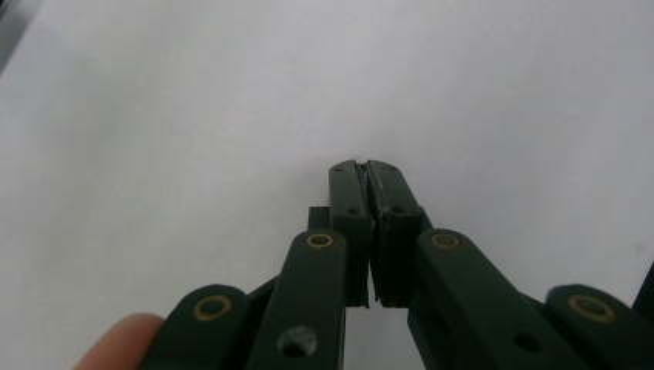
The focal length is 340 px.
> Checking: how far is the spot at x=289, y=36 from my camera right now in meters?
0.110
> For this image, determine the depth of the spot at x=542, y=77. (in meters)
0.115
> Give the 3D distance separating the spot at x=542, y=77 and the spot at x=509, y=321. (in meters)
0.097
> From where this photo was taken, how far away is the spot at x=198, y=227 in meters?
0.109
